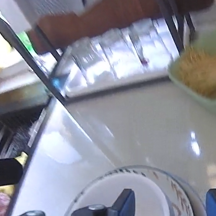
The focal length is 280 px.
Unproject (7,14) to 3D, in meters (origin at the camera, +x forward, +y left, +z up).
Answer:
(0.470, 0.187, 0.167)

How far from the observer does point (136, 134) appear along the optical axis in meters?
0.454

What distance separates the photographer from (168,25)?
411 millimetres

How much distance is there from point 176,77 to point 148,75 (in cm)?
10.0

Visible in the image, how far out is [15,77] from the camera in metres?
0.880

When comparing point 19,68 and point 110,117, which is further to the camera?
point 19,68

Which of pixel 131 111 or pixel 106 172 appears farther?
pixel 131 111

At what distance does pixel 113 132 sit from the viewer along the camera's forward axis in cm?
48.3

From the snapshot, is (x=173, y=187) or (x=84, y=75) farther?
(x=84, y=75)

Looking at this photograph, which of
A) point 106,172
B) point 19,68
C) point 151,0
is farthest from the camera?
point 19,68

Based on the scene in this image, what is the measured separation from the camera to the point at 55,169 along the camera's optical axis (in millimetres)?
496

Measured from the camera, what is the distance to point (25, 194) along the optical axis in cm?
49.4

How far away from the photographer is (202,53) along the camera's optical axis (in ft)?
1.407

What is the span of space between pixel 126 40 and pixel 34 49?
0.816ft

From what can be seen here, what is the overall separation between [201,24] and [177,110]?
0.811ft

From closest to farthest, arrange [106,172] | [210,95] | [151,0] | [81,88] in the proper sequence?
[210,95], [106,172], [151,0], [81,88]

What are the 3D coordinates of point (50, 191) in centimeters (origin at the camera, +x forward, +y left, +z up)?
(46.9, 10.4, -14.0)

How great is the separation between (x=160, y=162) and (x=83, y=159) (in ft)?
0.472

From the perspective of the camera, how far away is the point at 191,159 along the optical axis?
14.62 inches

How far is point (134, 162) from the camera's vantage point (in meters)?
0.416

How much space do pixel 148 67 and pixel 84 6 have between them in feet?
0.548

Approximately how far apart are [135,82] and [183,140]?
0.170m

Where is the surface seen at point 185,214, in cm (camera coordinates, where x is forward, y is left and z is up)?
(28.1, -8.1, -11.5)
